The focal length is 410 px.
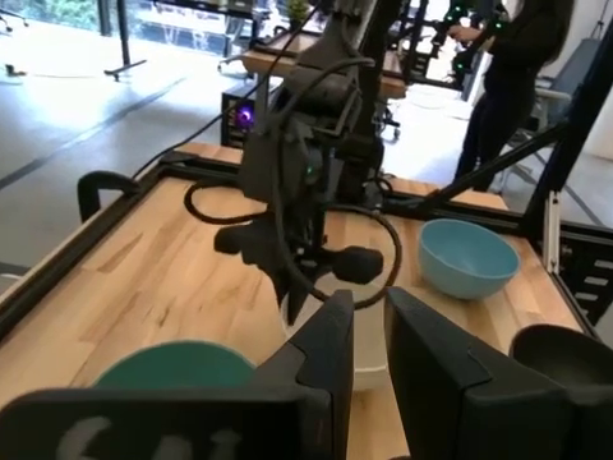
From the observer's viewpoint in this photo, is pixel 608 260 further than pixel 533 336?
Yes

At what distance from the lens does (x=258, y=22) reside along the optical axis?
357.7cm

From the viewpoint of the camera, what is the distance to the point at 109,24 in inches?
166.00

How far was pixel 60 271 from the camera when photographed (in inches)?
21.36

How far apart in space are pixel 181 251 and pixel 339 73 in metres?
0.37

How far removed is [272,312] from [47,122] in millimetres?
2938

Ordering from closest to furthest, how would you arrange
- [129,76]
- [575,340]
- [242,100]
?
[575,340] < [242,100] < [129,76]

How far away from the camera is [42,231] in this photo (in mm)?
1855

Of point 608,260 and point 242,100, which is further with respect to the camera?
point 242,100

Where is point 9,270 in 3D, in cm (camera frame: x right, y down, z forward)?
(-113.8, 15.5, 163.4)

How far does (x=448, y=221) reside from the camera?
2.225ft

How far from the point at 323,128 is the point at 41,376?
0.37m

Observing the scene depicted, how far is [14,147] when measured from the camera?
2.47 meters

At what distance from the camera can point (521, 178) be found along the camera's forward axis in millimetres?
3146

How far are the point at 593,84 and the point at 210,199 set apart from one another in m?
0.69

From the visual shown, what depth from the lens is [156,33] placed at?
424.9cm

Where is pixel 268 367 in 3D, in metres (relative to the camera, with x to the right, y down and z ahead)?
(-0.006, 0.021, 0.064)

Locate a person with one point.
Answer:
(516, 64)
